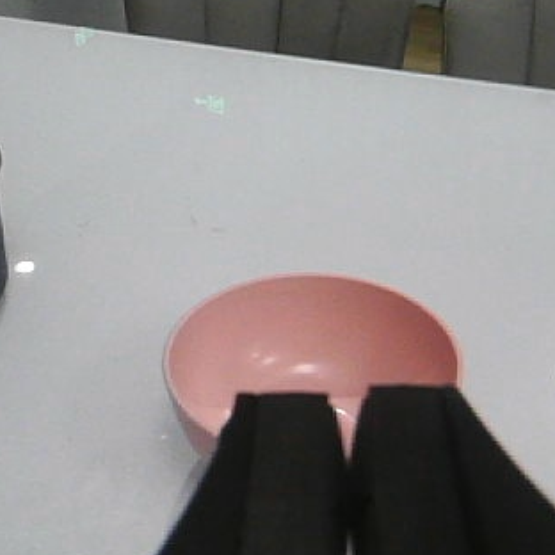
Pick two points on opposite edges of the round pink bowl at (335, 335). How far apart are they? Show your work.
Physical size ~ 13.4 cm
Edges: (164, 366), (459, 355)
Size in the image = sqrt((459 - 164)**2 + (366 - 355)**2) = 295 px
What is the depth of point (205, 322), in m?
0.428
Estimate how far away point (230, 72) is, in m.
0.907
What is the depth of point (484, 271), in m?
0.570
